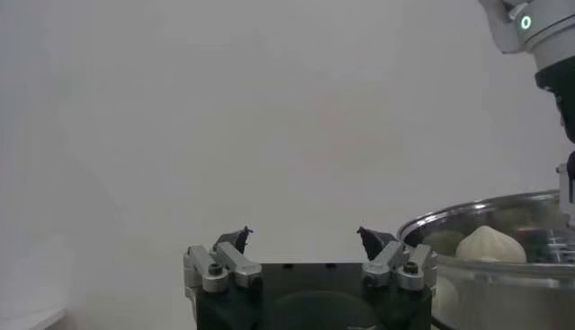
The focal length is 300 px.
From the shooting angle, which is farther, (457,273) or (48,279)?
(48,279)

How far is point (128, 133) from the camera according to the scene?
62.4cm

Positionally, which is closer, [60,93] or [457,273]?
[457,273]

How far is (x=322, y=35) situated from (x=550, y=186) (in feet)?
2.052

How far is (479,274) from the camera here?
0.737 ft

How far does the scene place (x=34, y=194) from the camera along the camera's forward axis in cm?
61.6

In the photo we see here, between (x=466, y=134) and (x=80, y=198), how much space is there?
0.858 metres

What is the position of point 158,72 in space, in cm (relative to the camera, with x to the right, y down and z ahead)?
(-27.7, -20.0, 62.3)

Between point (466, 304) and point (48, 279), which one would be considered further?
point (48, 279)

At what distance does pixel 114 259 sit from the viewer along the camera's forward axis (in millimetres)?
628

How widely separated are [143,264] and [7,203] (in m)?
0.307

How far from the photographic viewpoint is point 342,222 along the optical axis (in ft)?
2.141

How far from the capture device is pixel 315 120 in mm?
645

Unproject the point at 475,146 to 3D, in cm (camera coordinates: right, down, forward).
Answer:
(42.4, -4.5, 66.5)

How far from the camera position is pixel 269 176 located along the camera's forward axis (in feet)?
2.108

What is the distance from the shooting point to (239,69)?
2.077 feet

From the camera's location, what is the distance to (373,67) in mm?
650

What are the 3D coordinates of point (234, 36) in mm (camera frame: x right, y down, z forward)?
(-118, -278, 630)

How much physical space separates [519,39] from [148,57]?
2.066ft

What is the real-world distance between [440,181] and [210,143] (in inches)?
20.32

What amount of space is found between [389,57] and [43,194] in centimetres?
79.9
